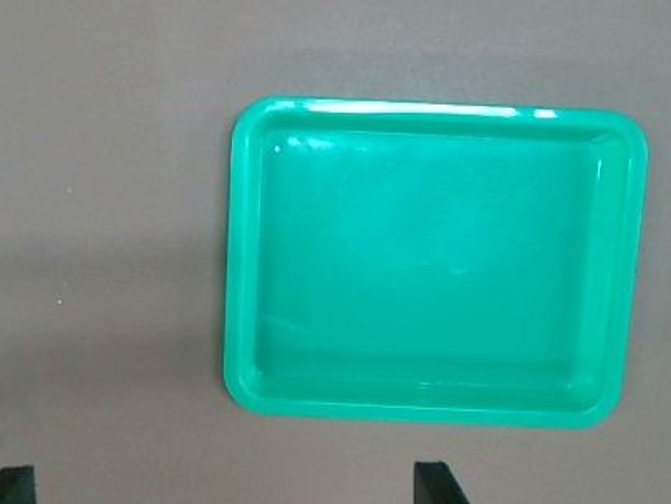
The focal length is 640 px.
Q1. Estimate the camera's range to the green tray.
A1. 54.5 cm

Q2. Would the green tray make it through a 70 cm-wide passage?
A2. yes

